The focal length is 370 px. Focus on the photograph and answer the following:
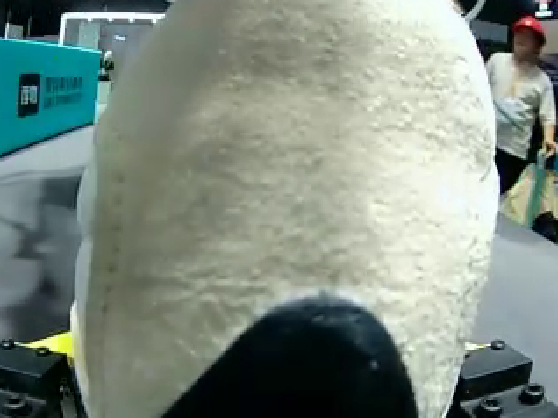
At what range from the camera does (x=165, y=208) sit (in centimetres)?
4.3

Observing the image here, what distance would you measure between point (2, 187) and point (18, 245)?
0.126 metres

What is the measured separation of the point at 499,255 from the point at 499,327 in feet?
0.416

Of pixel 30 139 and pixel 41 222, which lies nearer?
pixel 41 222

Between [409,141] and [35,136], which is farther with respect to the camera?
[35,136]

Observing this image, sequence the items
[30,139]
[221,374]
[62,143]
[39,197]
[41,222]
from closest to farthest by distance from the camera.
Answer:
1. [221,374]
2. [41,222]
3. [39,197]
4. [30,139]
5. [62,143]

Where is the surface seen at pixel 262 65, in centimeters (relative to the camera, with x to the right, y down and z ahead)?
(-0.2, -1.7, 4.2)

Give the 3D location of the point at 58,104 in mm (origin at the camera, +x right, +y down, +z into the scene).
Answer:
(-334, -156, 477)

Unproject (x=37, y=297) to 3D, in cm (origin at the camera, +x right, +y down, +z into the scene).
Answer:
(-11.3, 4.3, 14.5)

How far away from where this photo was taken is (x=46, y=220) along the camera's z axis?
224 millimetres

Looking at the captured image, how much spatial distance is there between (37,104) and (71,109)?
11.2 centimetres

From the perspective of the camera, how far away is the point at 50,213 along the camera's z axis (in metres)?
0.235

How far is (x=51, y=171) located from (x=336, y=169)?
0.374 metres

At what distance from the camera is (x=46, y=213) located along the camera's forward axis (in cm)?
23.4

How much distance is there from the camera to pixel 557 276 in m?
0.244

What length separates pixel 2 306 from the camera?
0.131m

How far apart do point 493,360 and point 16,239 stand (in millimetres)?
244

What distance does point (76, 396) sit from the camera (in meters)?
0.069

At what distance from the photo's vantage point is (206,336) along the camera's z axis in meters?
0.041

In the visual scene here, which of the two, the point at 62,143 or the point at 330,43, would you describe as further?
the point at 62,143

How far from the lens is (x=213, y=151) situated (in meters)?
0.042

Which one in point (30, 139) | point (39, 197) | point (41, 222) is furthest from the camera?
point (30, 139)
